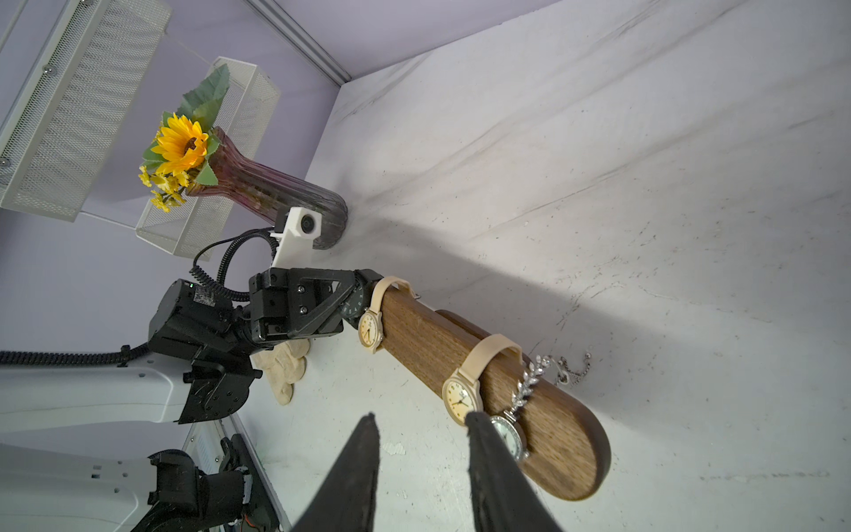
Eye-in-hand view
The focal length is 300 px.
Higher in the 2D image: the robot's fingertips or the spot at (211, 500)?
the robot's fingertips
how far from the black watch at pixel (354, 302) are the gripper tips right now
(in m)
0.215 metres
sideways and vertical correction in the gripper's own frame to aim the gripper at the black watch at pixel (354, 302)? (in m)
left 0.068 metres, down 0.081 metres
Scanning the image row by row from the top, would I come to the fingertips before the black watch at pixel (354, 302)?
no
